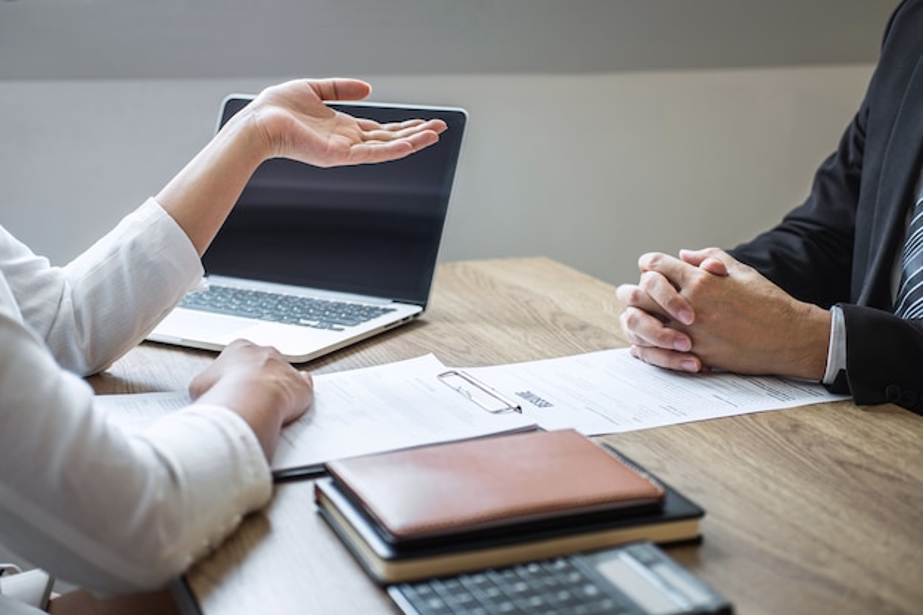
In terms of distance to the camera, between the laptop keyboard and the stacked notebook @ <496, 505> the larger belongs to the laptop keyboard.
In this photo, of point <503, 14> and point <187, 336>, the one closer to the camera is point <187, 336>.
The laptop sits 1.55 m from the camera.
